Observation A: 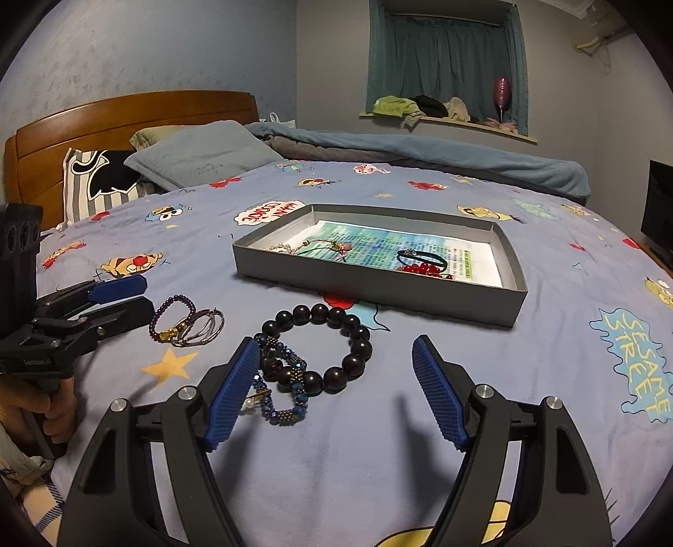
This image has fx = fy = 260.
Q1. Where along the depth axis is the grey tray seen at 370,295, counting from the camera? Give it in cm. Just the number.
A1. 22.0

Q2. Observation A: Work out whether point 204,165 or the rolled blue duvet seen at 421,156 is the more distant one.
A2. rolled blue duvet seen at 421,156

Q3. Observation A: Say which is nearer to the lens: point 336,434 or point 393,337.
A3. point 336,434

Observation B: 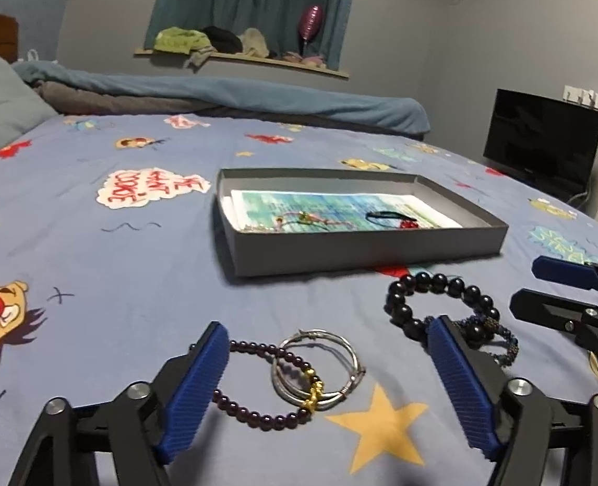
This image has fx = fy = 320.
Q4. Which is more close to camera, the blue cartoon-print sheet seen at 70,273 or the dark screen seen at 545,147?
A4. blue cartoon-print sheet

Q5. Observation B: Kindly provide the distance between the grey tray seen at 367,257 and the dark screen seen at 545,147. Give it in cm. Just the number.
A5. 161.1

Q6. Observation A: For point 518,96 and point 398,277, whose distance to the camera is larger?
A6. point 518,96

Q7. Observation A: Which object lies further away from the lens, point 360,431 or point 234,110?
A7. point 234,110

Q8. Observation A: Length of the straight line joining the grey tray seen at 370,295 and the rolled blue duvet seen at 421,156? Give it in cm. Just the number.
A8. 104.8

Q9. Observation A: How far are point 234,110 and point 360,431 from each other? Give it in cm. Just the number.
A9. 191.2

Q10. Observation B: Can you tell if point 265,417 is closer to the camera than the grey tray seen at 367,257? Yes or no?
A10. yes

